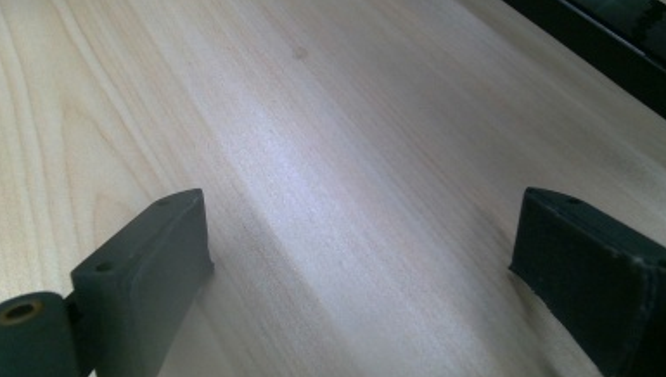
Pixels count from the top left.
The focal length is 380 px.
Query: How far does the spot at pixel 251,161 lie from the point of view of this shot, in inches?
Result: 4.6
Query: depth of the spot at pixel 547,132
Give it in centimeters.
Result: 12.1
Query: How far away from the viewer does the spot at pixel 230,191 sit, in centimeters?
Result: 11.1
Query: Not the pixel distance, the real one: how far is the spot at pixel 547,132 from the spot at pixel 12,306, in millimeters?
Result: 139
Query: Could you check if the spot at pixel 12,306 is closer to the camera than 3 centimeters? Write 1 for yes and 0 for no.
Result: 0
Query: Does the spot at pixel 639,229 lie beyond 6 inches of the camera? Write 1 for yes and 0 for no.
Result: 0
